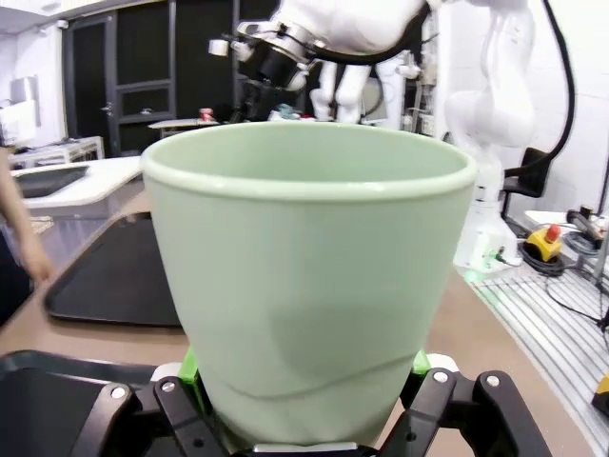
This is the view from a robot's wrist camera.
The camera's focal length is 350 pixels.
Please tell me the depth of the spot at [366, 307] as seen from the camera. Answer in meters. Estimated at 0.064 meters.
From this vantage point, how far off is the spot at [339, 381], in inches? 2.9 inches.
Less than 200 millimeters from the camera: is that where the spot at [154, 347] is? No.
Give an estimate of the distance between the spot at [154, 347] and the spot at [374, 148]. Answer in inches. Straight line: 11.4 inches.
